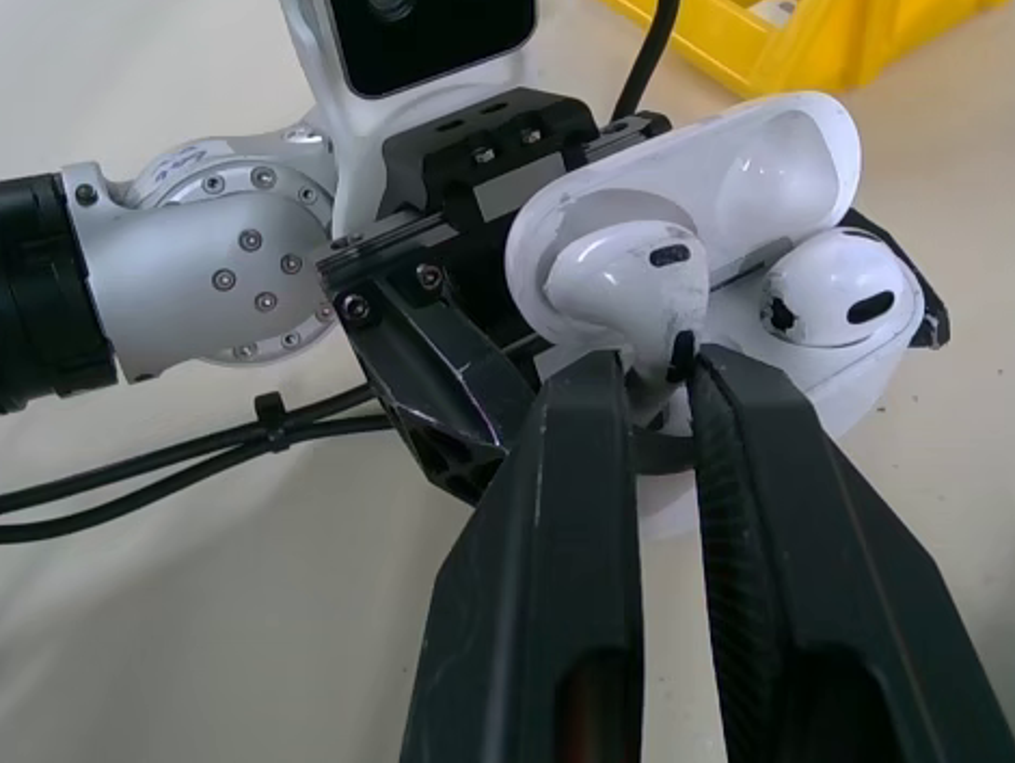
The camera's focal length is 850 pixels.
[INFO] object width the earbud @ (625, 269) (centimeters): 2.0
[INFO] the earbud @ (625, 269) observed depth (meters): 0.109
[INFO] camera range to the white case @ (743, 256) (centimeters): 12.7
